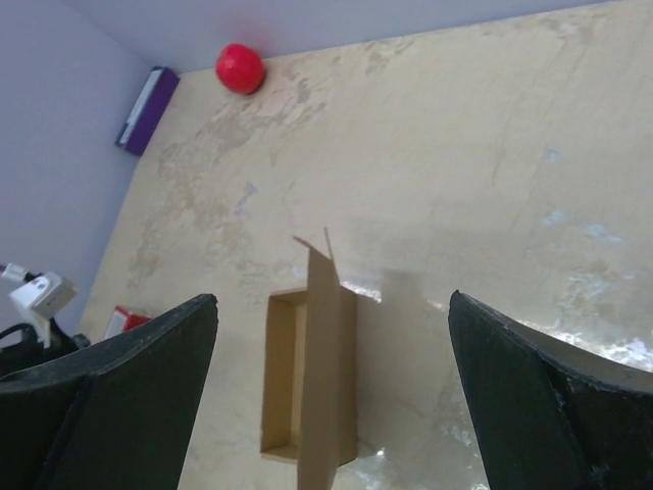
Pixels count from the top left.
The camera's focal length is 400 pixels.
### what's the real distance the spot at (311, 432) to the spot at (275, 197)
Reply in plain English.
Roughly 0.378 meters in a straight line.

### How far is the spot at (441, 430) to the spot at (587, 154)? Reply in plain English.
Close to 0.308 meters.

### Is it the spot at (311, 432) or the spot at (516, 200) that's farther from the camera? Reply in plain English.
The spot at (516, 200) is deeper.

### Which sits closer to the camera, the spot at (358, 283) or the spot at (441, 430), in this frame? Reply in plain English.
The spot at (441, 430) is nearer.

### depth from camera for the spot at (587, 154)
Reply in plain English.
Somewhere near 0.393 meters.

